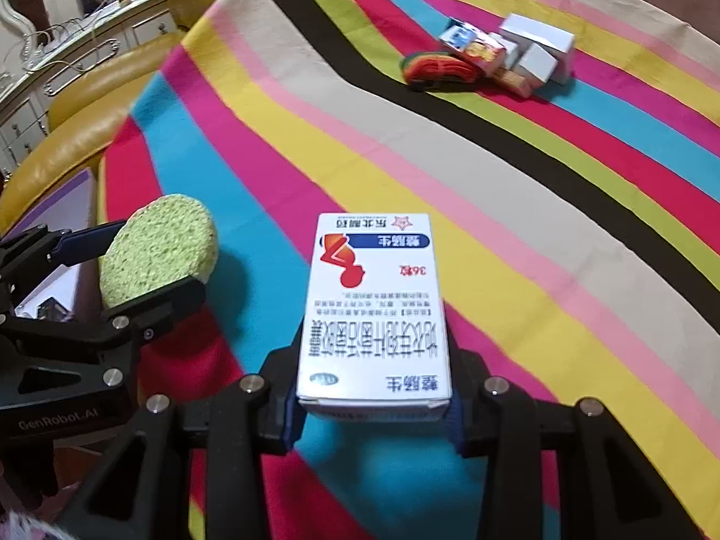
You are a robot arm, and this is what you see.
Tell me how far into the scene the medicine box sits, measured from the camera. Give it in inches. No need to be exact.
Somewhere near 4 inches.
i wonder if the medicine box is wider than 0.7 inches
yes
